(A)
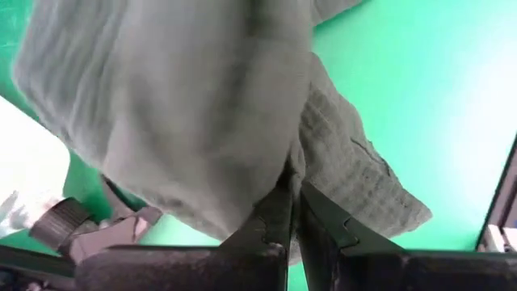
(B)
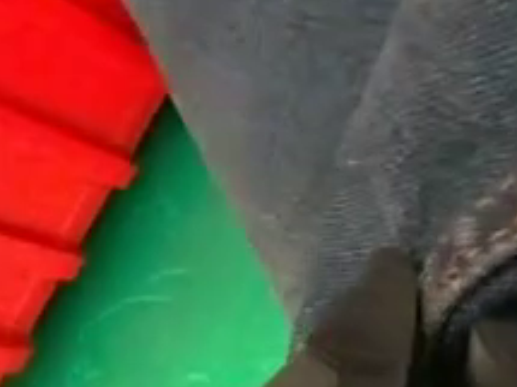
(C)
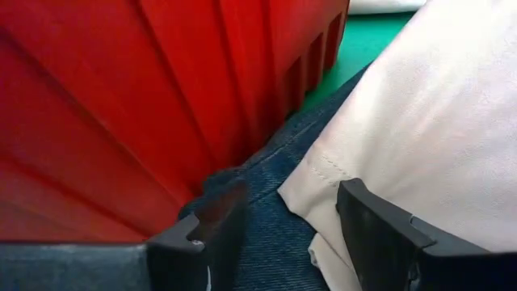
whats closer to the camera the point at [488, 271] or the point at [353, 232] point at [488, 271]
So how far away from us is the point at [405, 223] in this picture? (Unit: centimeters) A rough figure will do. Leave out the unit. 7
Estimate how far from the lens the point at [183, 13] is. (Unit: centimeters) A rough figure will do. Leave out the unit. 9
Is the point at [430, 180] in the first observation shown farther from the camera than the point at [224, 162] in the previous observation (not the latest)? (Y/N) Y
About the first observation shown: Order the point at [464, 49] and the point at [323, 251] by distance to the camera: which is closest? point at [323, 251]
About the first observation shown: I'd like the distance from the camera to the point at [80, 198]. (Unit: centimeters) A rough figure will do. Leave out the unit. 20
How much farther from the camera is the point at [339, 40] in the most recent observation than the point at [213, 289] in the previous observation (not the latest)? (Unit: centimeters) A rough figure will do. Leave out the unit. 5
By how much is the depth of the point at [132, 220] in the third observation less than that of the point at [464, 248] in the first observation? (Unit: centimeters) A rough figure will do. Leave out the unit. 9
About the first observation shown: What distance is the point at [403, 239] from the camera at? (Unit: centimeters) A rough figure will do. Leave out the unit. 21
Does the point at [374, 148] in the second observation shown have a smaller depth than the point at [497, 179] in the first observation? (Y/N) Y
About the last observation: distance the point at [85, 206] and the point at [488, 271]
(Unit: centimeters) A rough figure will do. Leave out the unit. 11
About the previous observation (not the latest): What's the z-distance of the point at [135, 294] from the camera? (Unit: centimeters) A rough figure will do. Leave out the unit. 23
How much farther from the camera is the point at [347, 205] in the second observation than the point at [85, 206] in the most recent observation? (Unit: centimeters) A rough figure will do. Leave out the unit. 3
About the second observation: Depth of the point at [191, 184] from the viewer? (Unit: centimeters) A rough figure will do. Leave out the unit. 23
